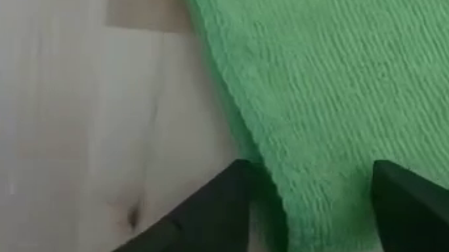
For the fingertips to meet the green cloth at (440, 4), what sideways, vertical and forward/back shift is required? -> 3.9 centimetres to the right; 3.9 centimetres up; 3.1 centimetres forward.
